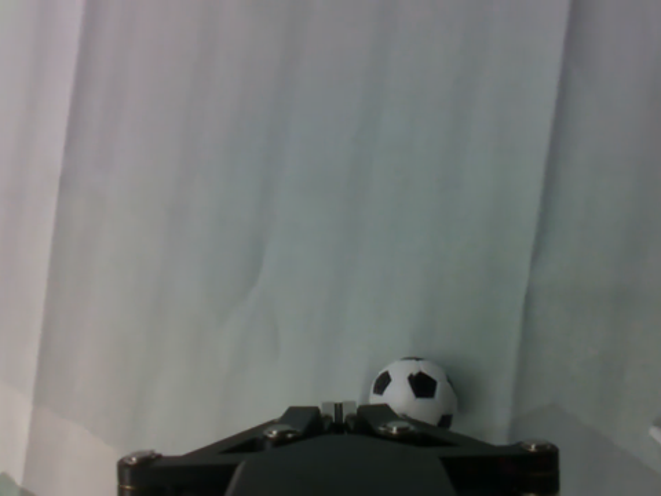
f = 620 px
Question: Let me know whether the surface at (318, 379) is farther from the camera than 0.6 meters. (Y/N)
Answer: N

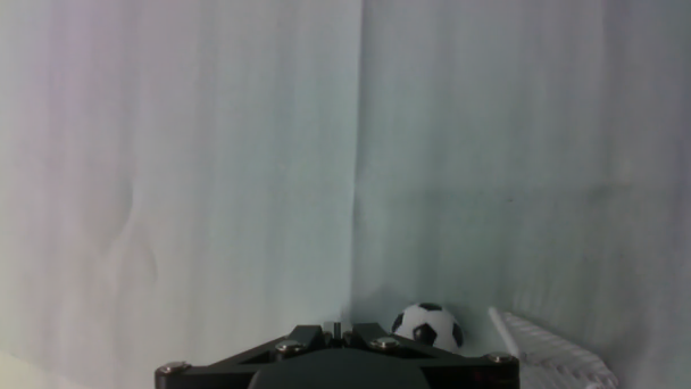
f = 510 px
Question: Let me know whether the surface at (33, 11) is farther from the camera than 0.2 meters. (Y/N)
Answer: Y

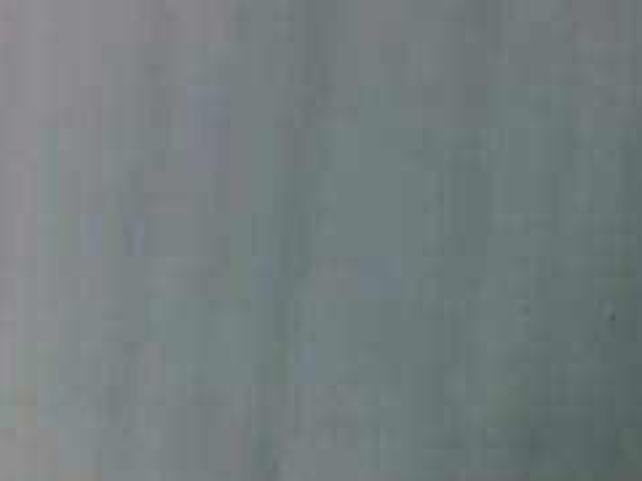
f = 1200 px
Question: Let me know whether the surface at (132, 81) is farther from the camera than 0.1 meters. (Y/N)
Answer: Y

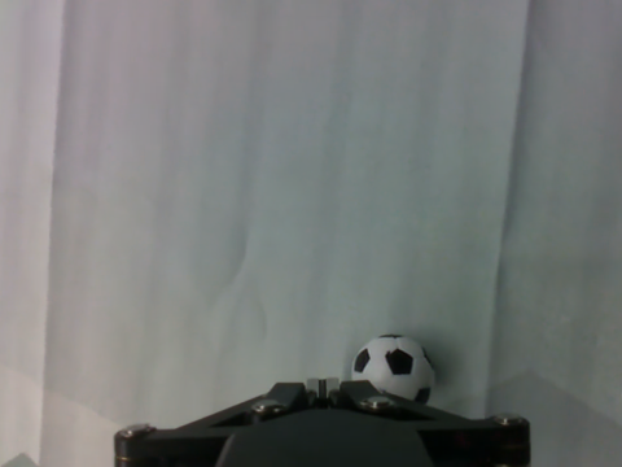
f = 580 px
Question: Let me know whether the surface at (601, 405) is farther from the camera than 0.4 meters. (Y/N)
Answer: N

